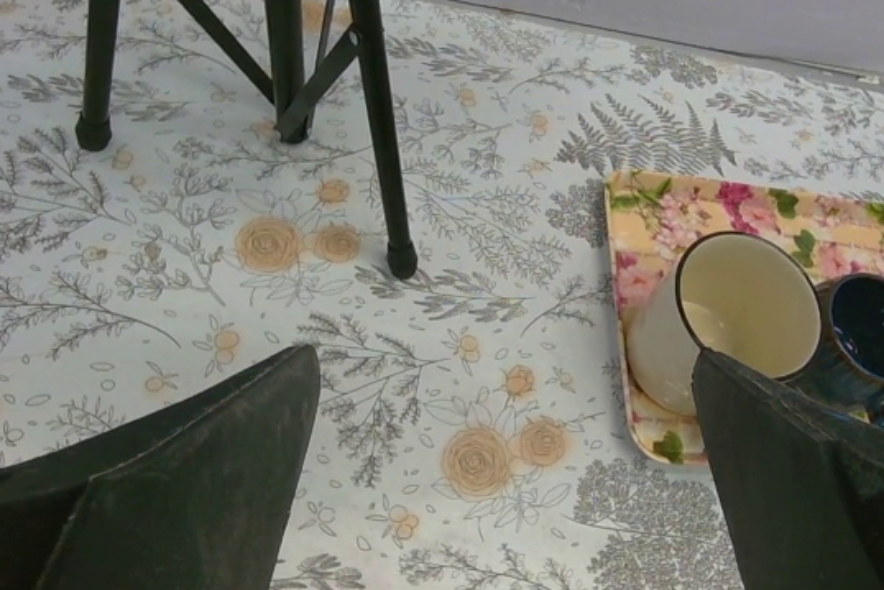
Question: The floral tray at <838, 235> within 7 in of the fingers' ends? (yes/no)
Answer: No.

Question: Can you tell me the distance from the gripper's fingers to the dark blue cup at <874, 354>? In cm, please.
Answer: 37.0 cm.

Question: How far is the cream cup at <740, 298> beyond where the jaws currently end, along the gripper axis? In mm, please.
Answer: 173 mm.

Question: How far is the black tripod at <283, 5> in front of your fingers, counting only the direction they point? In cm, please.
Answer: 24.2 cm.

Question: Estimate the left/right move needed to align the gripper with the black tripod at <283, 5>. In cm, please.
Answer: 11.9 cm to the left.

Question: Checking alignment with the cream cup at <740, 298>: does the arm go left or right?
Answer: Right.

